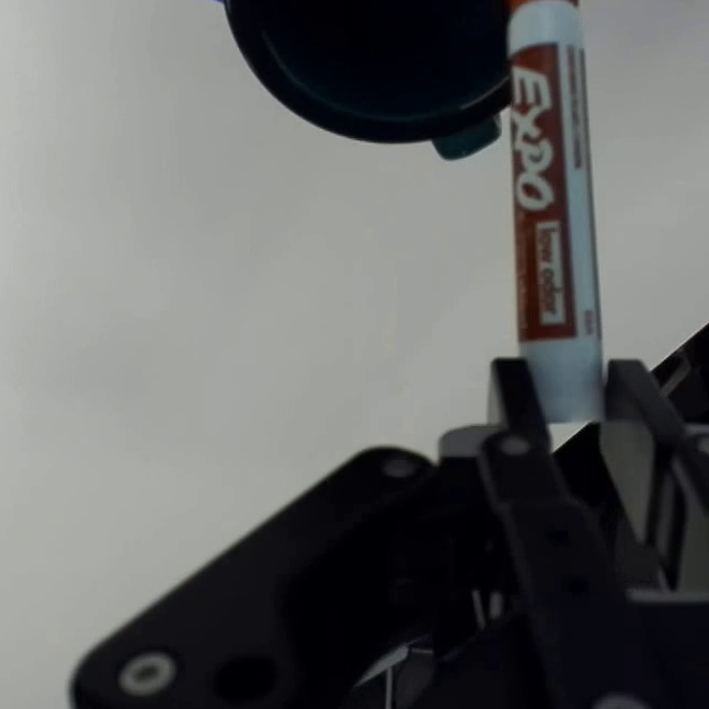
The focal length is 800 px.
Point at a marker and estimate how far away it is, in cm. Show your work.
Pixel: (551, 171)
Endpoints: (512, 175), (591, 171)
Size in the image = sqrt((591 - 512)^2 + (175 - 171)^2) = 79 px
Physical size ≈ 1.7 cm
Distance from the camera = focal length * physical size / size in the image = 800 * 1.7 / 79 = 17.2 cm
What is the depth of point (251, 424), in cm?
57.2
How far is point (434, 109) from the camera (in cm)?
27.2
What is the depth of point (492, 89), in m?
0.268
